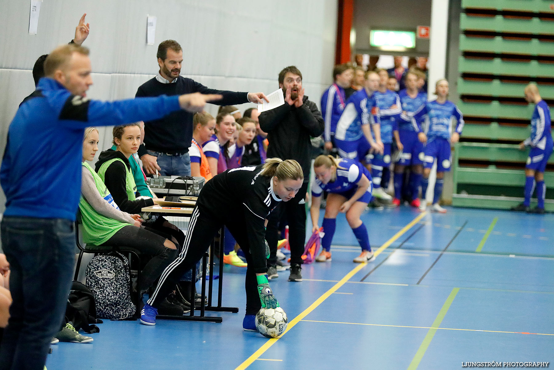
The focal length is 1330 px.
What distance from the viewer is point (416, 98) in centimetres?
2516

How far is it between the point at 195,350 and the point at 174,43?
344 cm

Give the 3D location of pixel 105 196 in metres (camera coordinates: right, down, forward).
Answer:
(-1.32, 0.09, 10.25)

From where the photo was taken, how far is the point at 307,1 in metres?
24.6

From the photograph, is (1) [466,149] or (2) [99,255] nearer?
(2) [99,255]

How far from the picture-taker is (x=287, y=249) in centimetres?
1701

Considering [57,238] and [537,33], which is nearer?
[57,238]

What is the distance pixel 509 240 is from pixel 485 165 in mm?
8644

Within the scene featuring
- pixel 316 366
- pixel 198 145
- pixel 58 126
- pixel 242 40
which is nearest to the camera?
pixel 58 126

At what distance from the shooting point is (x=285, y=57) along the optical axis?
74.8 ft

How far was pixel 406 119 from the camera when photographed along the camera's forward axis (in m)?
25.4

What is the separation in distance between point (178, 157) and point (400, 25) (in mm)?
19399

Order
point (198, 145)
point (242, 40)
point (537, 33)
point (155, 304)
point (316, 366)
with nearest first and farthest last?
1. point (316, 366)
2. point (155, 304)
3. point (198, 145)
4. point (242, 40)
5. point (537, 33)

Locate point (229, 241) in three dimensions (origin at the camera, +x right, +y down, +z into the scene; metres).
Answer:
(-0.52, 0.62, 14.50)

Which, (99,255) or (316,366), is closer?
(316,366)

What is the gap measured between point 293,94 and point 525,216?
12.4m

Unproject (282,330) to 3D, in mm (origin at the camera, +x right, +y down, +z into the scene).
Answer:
(41, 1053, 9644)

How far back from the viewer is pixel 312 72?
25.4 meters

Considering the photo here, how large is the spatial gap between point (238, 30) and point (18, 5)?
9.31m

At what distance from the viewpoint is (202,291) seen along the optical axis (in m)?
10.3

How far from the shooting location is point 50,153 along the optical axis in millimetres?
5927

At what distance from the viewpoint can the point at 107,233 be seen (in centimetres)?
1028

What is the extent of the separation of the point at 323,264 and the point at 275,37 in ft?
23.7
